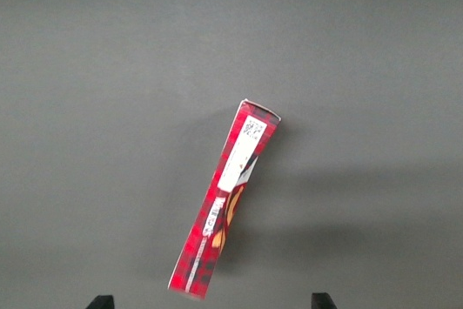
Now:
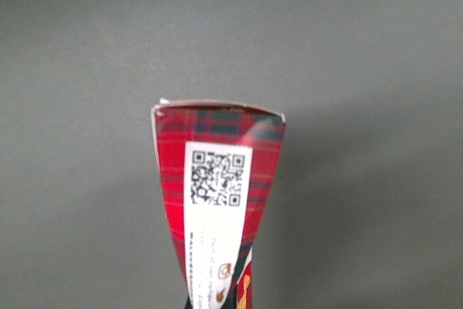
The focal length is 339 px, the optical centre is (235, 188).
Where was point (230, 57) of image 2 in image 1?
[269, 50]
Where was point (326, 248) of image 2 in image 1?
[299, 224]
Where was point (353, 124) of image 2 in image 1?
[348, 131]
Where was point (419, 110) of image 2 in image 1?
[401, 135]
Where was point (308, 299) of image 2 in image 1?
[273, 262]
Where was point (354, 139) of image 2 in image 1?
[345, 143]
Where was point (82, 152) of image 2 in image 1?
[131, 90]
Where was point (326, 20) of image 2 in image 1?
[350, 44]
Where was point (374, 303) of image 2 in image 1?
[324, 280]
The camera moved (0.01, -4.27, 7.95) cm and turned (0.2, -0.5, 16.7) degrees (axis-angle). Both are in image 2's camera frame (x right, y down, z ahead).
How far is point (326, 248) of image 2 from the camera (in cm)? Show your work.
Match in image 1: (299, 224)
Lens distortion: small
With the camera's turn undone = (299, 224) rotated by (-0.2, 0.5, -16.7) degrees = (310, 205)
Disparity in y = 205 - 248 = -43 px
Pixels from centre = 205 - 188 = 17 px
Depth = (focal length · move down - pixels from centre · move ahead) / disparity = (339 · (-4.27) - 17 · 7.95) / (-43) = (-1447.53 - 135.15) / (-43) = -1582.68 / (-43) = 36.8 cm
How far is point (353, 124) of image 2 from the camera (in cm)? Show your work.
Match in image 1: (348, 131)
Lens distortion: small
With the camera's turn undone = (348, 131) rotated by (-0.2, 0.5, -16.7) degrees = (330, 102)
Disparity in x = 330 - 353 = -23 px
Pixels from centre = 330 - 235 = 95 px
Depth = (focal length · move right - pixels from centre · move ahead) / disparity = (339 · 0.01 - 95 · 7.95) / (-23) = (3.39 - 755.25) / (-23) = -751.86 / (-23) = 32.7 cm
